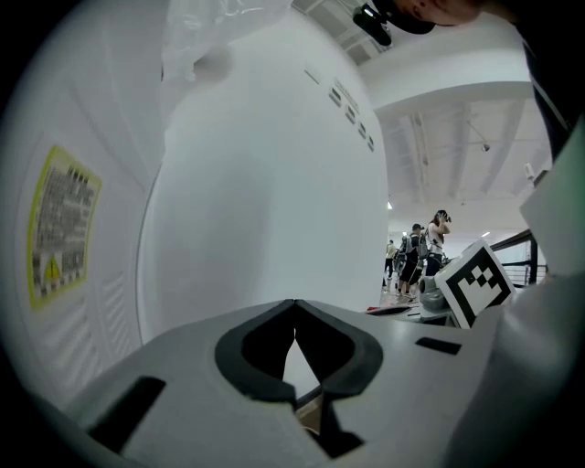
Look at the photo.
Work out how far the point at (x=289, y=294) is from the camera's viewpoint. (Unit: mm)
323
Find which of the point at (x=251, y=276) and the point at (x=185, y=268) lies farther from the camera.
point at (x=251, y=276)
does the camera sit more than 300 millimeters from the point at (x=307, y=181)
yes
